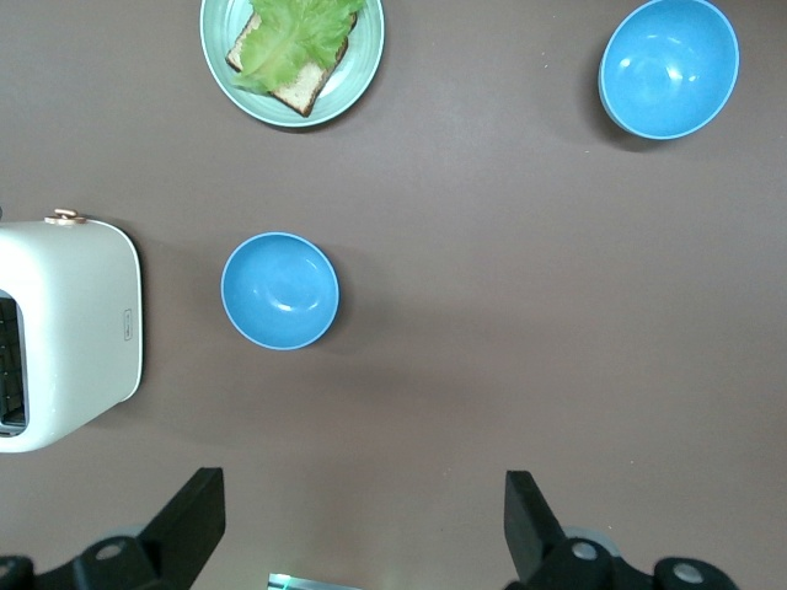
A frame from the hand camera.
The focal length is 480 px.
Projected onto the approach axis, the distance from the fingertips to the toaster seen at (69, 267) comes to 0.31 m.
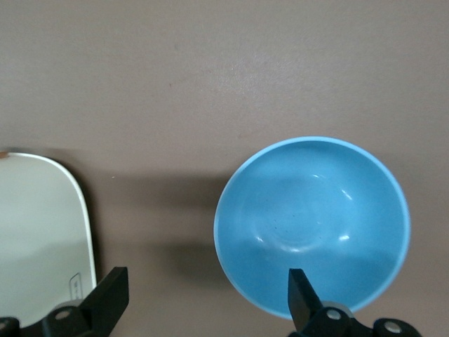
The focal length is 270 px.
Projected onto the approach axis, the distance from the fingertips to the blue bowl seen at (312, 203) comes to 0.07 m.
